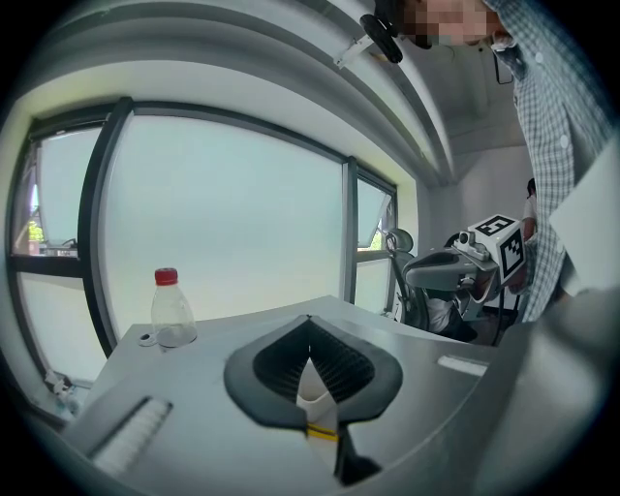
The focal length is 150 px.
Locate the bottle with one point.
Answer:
[170, 308]

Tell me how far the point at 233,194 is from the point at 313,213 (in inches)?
21.72

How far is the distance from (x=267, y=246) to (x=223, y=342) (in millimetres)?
624

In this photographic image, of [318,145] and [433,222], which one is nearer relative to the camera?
[318,145]

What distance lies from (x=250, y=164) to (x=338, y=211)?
2.497 feet

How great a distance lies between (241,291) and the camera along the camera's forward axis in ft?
2.585

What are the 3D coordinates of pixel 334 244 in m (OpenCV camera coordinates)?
(0.205, -0.005, 1.191)

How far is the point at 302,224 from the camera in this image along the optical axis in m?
1.008

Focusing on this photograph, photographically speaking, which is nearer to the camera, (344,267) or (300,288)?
(300,288)

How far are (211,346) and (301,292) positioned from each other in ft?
2.570

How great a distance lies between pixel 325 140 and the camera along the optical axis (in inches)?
36.75

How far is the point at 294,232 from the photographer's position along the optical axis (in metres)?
0.972

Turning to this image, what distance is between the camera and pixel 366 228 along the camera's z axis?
1669 mm

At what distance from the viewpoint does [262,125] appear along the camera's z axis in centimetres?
72.0

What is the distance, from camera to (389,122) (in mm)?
879

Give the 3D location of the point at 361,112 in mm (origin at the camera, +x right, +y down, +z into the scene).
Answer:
(382, -974, 821)

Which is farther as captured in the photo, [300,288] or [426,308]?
[300,288]

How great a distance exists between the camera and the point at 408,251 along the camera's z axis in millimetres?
724
